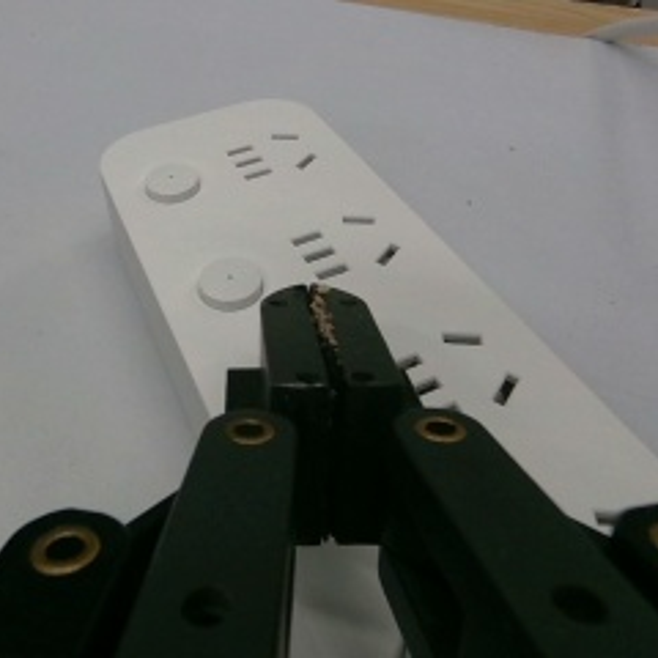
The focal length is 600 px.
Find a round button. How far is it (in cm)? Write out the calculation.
Pixel: (231, 278)
Endpoints: (198, 285), (261, 285)
Span in the image = 261 - 198 = 63 px
Real span ≈ 1.4 cm
Distance from the camera = focal length * real span / span in the image = 600 * 1.4 / 63 = 13.3 cm
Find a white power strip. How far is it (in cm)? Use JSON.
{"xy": [256, 212], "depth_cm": 14.8}
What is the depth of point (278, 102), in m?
0.18
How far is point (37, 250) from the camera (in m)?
0.19
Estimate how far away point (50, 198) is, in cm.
21.1
